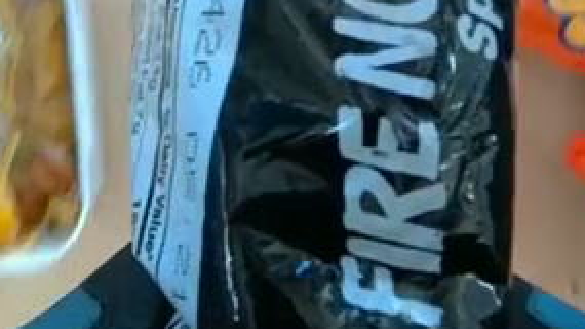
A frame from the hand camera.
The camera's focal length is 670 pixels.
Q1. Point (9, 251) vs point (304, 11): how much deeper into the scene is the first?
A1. approximately 17.2 cm

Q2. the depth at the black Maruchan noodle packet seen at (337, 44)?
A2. approximately 6.6 cm

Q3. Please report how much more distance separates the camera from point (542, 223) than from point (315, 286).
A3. approximately 27.6 cm

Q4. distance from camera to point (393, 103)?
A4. approximately 6.6 cm

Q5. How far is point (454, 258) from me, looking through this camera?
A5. approximately 6.7 cm

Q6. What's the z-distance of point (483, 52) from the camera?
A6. approximately 6.9 cm

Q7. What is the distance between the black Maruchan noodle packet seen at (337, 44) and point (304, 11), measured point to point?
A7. approximately 0.5 cm

